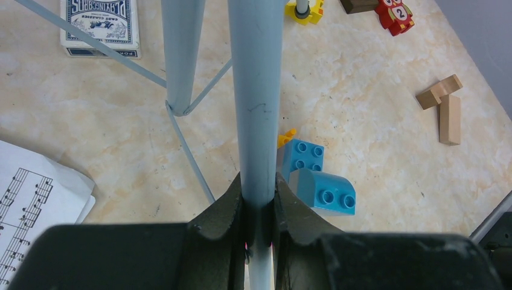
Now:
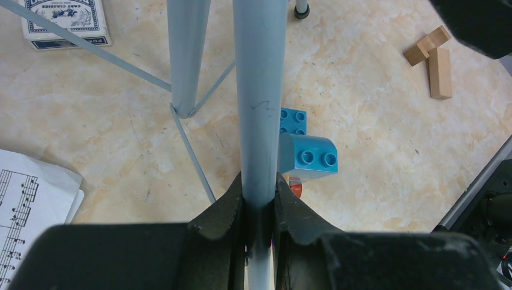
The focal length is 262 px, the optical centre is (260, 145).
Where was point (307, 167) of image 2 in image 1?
[326, 206]
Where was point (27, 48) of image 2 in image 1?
[60, 53]
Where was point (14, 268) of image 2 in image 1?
[15, 269]
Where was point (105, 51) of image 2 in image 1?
[134, 63]
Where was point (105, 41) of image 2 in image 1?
[135, 55]
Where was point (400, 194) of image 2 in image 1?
hidden
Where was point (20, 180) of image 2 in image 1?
[35, 181]
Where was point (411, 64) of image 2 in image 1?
[423, 107]
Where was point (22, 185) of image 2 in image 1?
[36, 185]
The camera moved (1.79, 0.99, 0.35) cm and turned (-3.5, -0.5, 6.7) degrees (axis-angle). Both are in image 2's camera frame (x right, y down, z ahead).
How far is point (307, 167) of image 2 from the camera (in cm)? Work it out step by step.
Match in image 1: (326, 206)
Lens distortion: small
Without the rotation = (326, 206) rotated by (3.5, 0.5, -6.7) degrees = (333, 181)
Parallax in x = 333 - 307 = 26 px
Pixels from centre = 333 - 260 = 73 px
Depth = (focal length * move right - pixels from centre * move ahead) / parallax = (262 * 1.79 - 73 * 0.35) / 26 = (468.98 - 25.55) / 26 = 443.43 / 26 = 17.1 cm
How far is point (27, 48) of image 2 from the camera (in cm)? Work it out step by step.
Match in image 1: (60, 53)
Lens distortion: small
Without the rotation = (60, 53) rotated by (3.5, 0.5, -6.7) degrees = (49, 60)
Parallax in x = 49 - 27 = 22 px
Pixels from centre = 49 - 260 = -211 px
Depth = (focal length * move right - pixels from centre * move ahead) / parallax = (262 * 1.79 - (-211) * 0.35) / 22 = (468.98 - (-73.85)) / 22 = 542.83 / 22 = 24.7 cm
